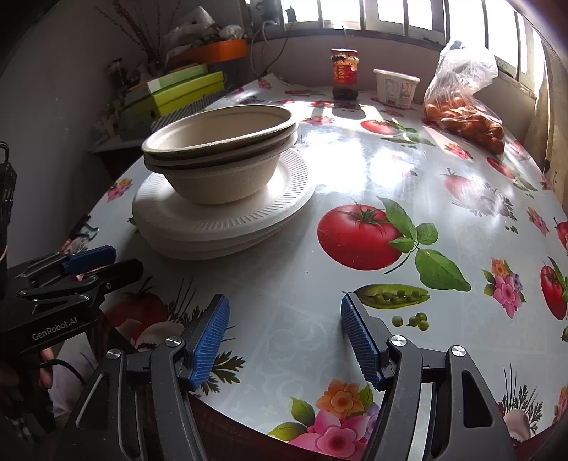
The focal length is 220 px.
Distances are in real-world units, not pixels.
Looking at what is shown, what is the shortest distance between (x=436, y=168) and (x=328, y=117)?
0.697 feet

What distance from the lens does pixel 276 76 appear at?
1.883 feet

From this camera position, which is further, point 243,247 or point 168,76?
point 168,76

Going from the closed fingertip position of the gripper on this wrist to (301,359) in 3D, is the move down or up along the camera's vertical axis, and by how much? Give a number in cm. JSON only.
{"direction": "down", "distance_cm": 2.8}

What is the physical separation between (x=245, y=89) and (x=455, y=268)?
604mm

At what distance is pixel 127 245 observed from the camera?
18.2 centimetres

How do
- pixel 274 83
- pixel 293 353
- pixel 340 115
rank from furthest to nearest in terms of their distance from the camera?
pixel 274 83, pixel 340 115, pixel 293 353

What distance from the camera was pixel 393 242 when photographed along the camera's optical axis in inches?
5.95

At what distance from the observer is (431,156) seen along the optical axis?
235mm

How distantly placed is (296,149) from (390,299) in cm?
21.4

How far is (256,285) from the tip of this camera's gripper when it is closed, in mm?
24

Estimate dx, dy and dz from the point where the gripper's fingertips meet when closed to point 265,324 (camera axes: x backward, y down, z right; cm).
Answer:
(0.7, 1.3, -1.2)

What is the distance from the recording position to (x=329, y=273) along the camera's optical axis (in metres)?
0.141

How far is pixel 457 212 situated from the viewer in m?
0.164

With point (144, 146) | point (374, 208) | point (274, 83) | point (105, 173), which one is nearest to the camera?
point (144, 146)

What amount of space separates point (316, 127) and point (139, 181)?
0.289m

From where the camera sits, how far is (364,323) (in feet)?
0.282

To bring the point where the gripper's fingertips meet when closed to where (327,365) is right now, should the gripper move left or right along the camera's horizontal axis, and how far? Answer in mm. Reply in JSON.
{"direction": "right", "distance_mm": 22}

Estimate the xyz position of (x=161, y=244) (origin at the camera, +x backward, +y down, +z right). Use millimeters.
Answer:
(-140, 3, -89)

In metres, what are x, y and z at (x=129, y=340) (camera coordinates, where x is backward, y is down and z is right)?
(-0.113, 0.070, -0.108)

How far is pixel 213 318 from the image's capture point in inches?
3.68

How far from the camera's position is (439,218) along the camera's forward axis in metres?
0.162

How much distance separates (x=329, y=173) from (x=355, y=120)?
0.645 ft

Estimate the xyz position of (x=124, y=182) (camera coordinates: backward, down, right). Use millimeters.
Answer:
(-281, -97, -265)

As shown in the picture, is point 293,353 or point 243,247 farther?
point 243,247

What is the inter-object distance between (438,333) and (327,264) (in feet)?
0.297

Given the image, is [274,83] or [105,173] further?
[105,173]
